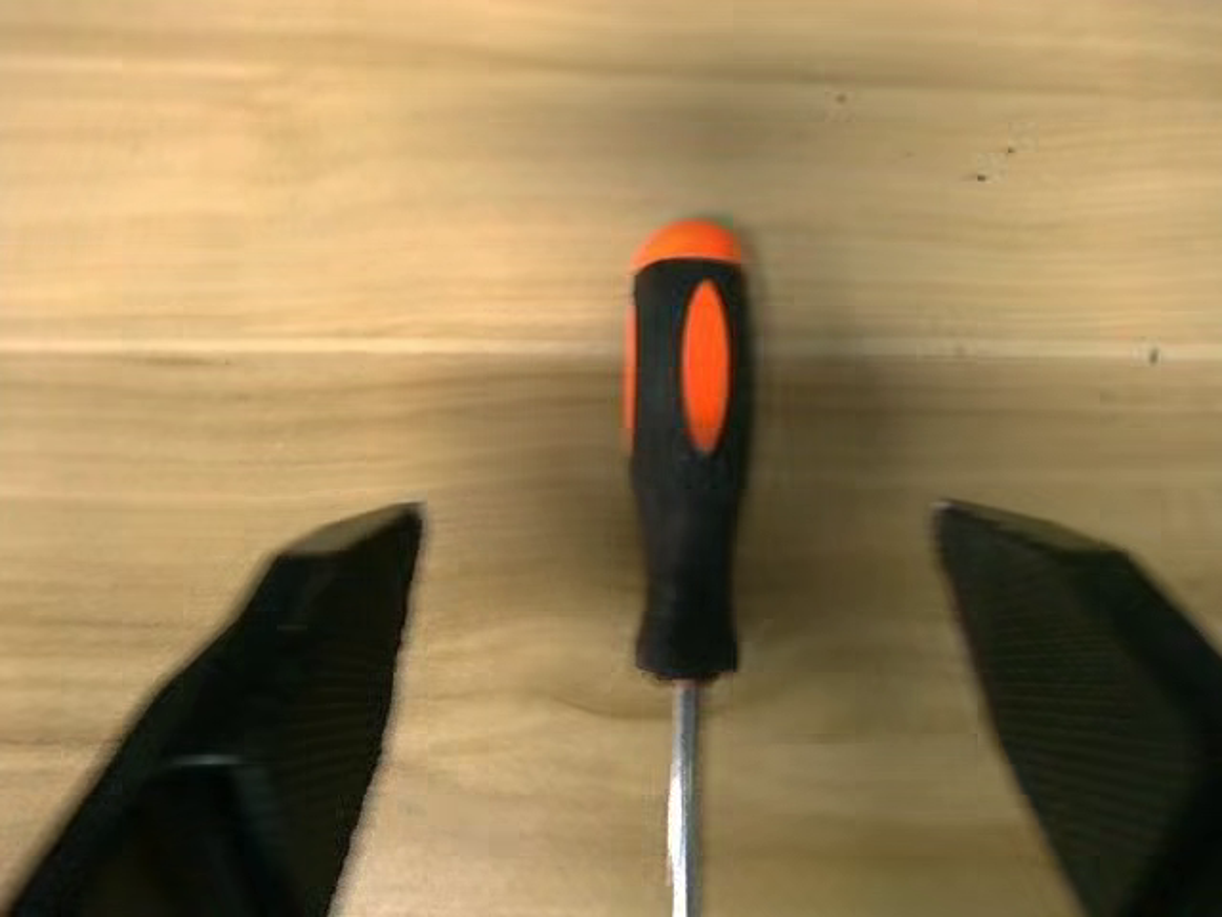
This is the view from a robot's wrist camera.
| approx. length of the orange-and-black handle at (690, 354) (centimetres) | 9 |
